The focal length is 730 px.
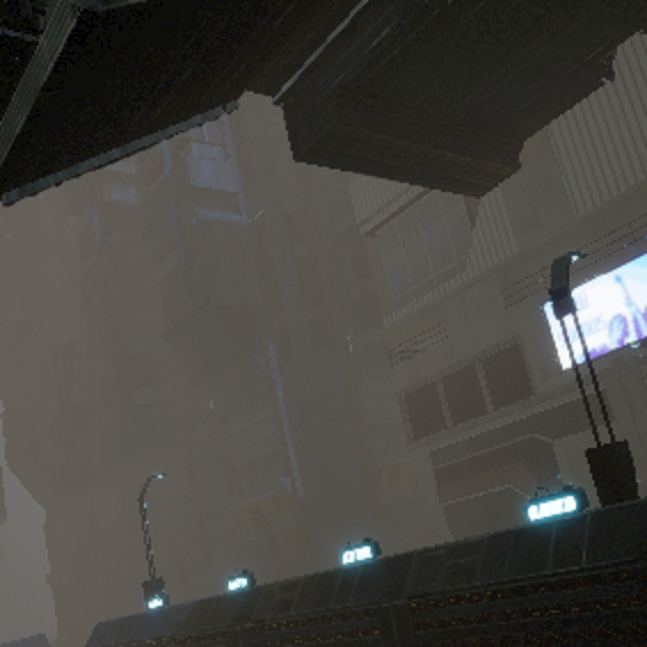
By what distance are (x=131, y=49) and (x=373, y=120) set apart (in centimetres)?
672

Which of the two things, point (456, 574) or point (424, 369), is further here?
point (424, 369)

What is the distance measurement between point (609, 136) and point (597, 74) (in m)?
11.3

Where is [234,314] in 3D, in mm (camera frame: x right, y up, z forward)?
(-4983, 464, 43852)

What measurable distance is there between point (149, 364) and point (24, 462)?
26.2 meters

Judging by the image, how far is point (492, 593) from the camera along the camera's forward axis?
39.3 feet

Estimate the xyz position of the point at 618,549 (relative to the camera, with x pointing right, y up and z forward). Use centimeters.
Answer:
(432, -332, 1011)

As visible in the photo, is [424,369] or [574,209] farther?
[424,369]

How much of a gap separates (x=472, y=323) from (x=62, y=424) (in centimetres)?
4193

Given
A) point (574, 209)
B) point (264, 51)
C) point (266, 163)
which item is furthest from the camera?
point (266, 163)

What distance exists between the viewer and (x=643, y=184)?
2445 cm

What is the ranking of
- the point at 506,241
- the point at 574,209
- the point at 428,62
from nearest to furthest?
1. the point at 428,62
2. the point at 574,209
3. the point at 506,241

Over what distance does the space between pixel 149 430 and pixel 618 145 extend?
35829 millimetres

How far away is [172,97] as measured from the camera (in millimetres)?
12537

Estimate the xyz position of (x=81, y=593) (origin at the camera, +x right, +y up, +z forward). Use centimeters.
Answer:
(-2119, -2416, 6768)

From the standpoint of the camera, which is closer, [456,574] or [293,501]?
[456,574]

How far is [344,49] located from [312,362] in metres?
28.4

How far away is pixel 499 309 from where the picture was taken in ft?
99.2

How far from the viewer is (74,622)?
6896 centimetres

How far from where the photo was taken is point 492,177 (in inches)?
728

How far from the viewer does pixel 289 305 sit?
1693 inches

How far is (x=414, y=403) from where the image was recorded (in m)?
34.6

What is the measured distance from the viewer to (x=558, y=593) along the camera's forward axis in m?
10.8
